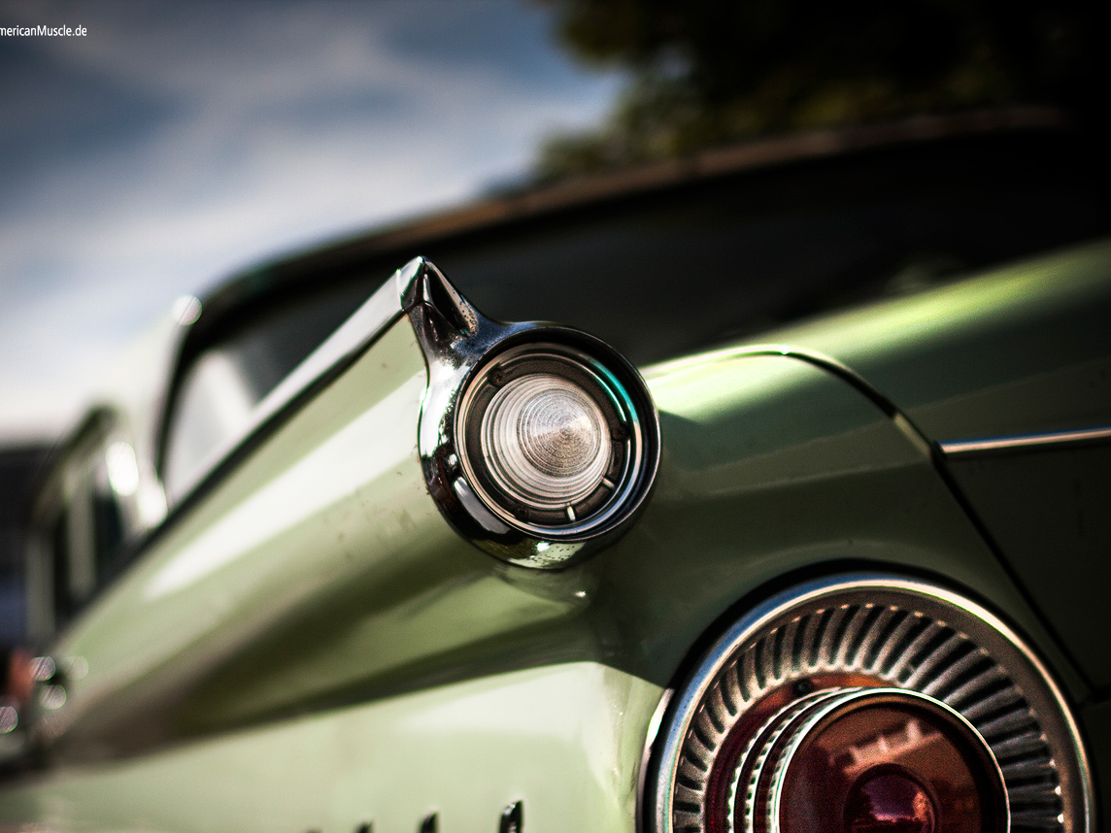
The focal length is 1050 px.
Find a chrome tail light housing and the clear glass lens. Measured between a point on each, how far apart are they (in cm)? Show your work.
Chrome tail light housing: pixel (529, 428), depth ~ 58.4 cm
Clear glass lens: pixel (545, 441), depth ~ 58.4 cm
Offset across the image ~ 1.1 cm
Depth offset = 58.4 - 58.4 = 0.0 cm
Straight-line distance = sqrt(offset across the image**2 + depth offset**2) = sqrt(1.1**2 + 0.0**2) = 1.1 cm
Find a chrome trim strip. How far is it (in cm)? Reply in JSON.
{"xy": [312, 370], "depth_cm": 73.5}
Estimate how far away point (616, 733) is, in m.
0.608
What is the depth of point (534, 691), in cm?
65.7
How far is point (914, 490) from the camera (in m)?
0.665
